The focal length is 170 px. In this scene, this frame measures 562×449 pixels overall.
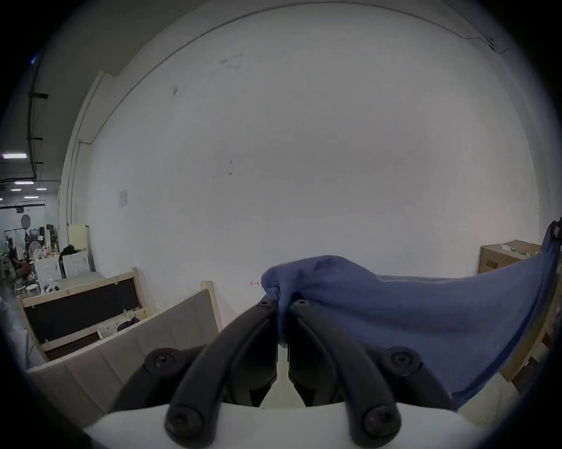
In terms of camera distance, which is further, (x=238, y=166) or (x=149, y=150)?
(x=149, y=150)

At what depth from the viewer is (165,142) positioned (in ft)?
2.931

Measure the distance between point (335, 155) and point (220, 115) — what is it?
0.665 meters

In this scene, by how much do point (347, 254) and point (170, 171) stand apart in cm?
111.8

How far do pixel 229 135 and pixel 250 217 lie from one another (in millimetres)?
444

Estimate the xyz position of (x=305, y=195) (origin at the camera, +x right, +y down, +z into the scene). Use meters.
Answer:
(0.102, -0.124, 0.680)

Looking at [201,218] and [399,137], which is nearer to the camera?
[399,137]

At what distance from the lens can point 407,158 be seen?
0.548 m

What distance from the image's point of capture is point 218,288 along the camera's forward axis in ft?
2.713

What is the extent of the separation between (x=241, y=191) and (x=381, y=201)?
620 millimetres

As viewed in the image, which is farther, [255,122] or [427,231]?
[255,122]

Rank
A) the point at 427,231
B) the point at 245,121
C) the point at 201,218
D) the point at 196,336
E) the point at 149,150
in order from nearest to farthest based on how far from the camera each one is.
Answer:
the point at 427,231 → the point at 196,336 → the point at 245,121 → the point at 201,218 → the point at 149,150

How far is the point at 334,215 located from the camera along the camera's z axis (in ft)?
2.148

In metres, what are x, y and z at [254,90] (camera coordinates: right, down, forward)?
(-0.145, -0.734, 0.703)

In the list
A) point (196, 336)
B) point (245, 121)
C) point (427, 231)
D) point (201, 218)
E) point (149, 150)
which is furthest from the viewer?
point (149, 150)

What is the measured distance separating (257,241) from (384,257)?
56.6 cm

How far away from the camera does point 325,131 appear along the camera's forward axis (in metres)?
0.635

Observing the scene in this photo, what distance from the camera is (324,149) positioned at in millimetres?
644

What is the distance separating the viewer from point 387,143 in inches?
22.28

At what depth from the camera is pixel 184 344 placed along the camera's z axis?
1.749 ft

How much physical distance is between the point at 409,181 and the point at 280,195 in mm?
573

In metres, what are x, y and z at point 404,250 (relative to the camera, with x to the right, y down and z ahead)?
(0.528, 0.110, 0.581)

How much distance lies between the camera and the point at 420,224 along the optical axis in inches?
21.79
